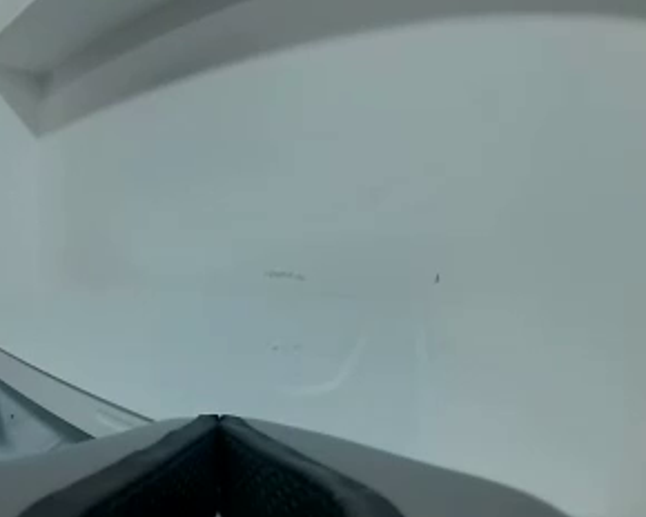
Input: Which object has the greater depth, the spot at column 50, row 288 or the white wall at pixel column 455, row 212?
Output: The spot at column 50, row 288
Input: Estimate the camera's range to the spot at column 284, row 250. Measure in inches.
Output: 16.2 in
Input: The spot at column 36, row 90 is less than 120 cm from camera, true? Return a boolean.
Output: True
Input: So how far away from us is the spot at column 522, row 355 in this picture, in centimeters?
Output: 35.1 cm
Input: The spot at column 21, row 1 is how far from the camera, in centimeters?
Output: 31.3 cm
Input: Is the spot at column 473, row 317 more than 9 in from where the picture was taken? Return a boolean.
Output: True
